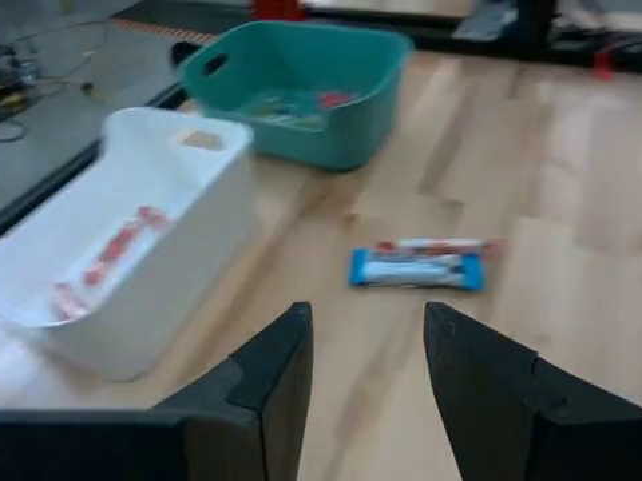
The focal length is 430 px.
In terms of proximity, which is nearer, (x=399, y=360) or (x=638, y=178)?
(x=399, y=360)

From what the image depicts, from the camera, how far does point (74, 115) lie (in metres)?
2.383

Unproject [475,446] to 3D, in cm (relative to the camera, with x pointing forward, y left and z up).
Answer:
(7.6, -2.8, -3.7)

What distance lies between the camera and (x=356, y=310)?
0.996 ft

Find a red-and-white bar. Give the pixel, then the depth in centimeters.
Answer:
[436,247], 32.2 centimeters

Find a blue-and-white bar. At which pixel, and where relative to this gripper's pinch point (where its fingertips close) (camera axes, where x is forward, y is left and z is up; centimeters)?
(416, 269), offset (20.0, -5.6, 0.0)

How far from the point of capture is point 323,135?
1.221 ft

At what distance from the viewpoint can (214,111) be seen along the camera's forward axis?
414 mm

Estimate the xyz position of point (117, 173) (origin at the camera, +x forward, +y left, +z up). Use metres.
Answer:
(0.375, 0.175, 0.058)

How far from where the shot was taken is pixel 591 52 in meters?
0.492

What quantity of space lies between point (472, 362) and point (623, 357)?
24.7 cm

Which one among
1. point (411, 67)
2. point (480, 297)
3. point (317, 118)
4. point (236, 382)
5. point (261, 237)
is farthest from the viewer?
point (411, 67)

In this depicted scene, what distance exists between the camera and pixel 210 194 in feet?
0.957

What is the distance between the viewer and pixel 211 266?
0.322m

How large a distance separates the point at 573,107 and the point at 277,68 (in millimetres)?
327

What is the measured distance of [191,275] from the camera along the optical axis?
0.985ft

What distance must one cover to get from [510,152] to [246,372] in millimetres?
403

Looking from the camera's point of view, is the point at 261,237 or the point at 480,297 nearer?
the point at 480,297

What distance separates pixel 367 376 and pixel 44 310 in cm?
24.2
